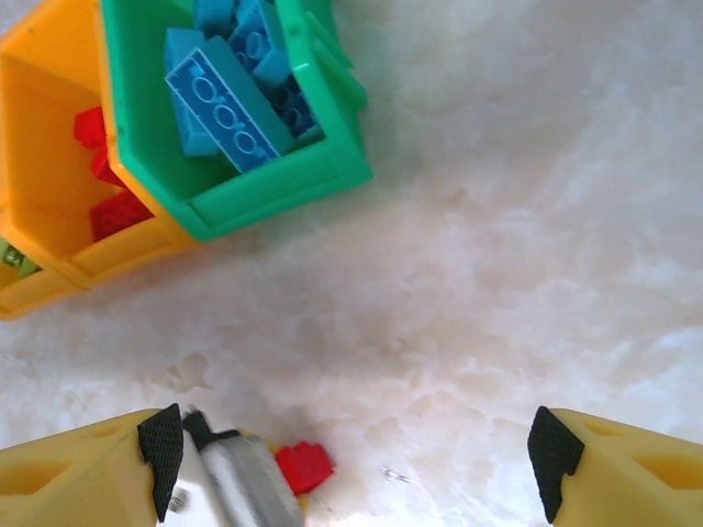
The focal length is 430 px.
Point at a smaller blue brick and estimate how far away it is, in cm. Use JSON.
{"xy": [211, 81], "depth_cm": 21.4}
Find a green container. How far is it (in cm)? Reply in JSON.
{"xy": [213, 203], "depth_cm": 24.7}
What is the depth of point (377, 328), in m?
0.245
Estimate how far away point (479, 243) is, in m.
0.222
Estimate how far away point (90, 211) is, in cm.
32.4
